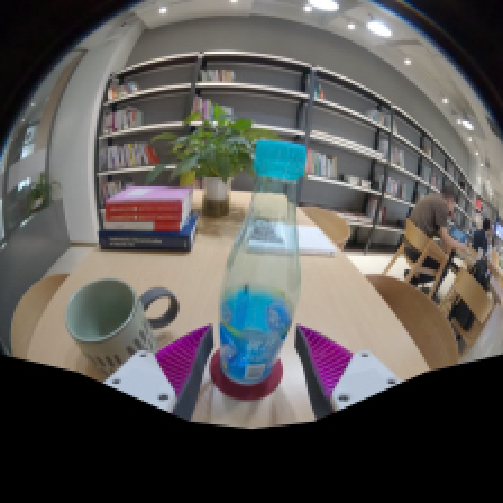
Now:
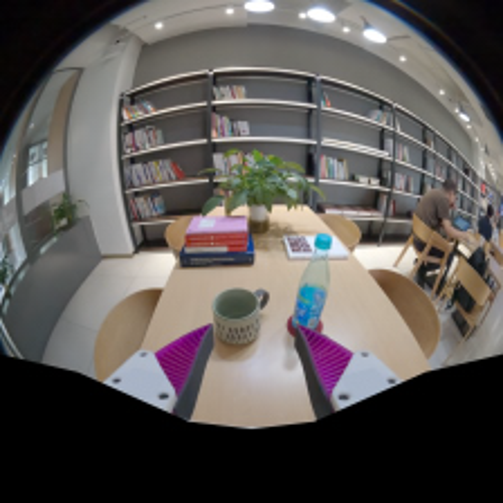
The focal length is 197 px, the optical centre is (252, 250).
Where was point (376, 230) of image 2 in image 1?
[362, 237]
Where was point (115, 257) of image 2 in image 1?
[83, 244]
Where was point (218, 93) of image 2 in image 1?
[205, 76]
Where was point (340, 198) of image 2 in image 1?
[325, 199]
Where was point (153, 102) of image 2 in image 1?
[139, 82]
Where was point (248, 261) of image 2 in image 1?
[182, 247]
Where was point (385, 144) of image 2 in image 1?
[379, 146]
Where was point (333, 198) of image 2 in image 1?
[317, 198]
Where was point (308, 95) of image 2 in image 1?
[302, 86]
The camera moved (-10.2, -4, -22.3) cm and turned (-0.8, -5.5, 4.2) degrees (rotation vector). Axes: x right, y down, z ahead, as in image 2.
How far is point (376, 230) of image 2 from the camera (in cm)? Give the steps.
Same point in image 1: (362, 237)
Lens distortion: too large to triangulate
Depth ≈ 250.9 cm
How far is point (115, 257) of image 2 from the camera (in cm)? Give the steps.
Same point in image 1: (83, 244)
Lens distortion: too large to triangulate
Depth ≈ 212.7 cm
